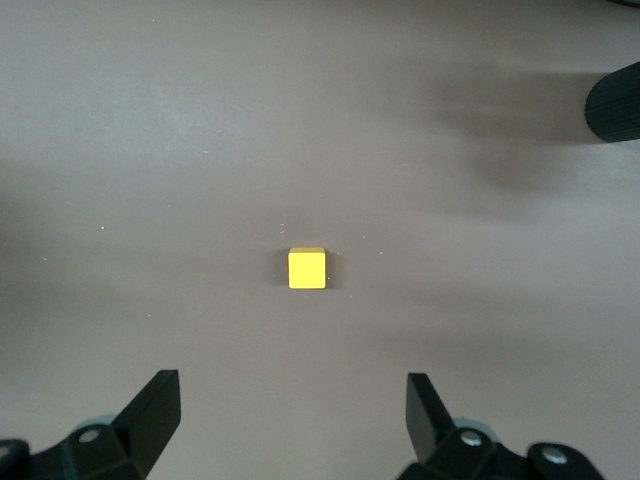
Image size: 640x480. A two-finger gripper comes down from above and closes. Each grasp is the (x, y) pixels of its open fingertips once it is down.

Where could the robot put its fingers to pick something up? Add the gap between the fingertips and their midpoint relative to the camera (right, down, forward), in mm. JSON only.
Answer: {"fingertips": [[284, 265], [331, 265]], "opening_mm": 67, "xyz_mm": [-21, 34, 552]}

